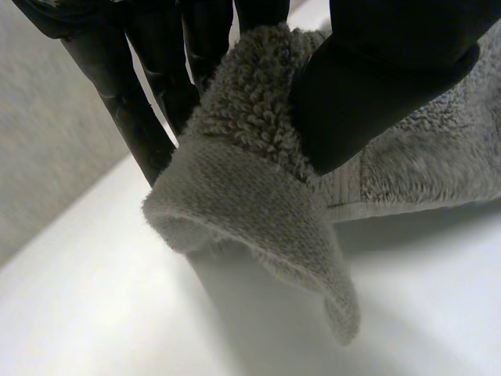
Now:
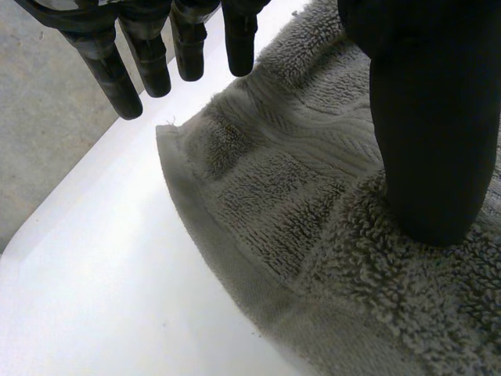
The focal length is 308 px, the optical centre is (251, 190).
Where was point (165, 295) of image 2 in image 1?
[117, 340]
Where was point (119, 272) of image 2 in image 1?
[83, 322]
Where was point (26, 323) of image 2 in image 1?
out of view
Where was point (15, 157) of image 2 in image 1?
out of view
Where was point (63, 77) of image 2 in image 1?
[51, 147]
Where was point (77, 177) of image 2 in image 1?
[51, 235]
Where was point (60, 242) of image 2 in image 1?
[30, 295]
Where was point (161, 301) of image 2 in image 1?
[114, 345]
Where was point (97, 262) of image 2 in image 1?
[64, 314]
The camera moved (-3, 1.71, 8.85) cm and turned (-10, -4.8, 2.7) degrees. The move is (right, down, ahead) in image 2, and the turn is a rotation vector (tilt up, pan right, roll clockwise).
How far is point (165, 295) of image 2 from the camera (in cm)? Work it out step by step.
Same point in image 1: (117, 340)
Lens distortion: small
With the camera's turn undone = (117, 340) rotated by (10, 4.8, -2.7) degrees = (160, 280)
Shift in y = 280 - 295 = -15 px
Pixels from centre = 280 - 190 = 90 px
Depth = (focal length · move down - pixels from centre · move ahead) / shift = (308 · 1.71 - 90 · 8.85) / (-15) = (526.68 - 796.5) / (-15) = -269.82 / (-15) = 18.0 cm
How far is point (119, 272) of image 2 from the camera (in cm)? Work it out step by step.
Same point in image 1: (83, 322)
Lens distortion: small
With the camera's turn undone = (83, 322) rotated by (10, 4.8, -2.7) degrees = (128, 265)
Shift in x = 128 - 119 = 9 px, too small to triangulate
Estimated depth ≈ 23.1 cm
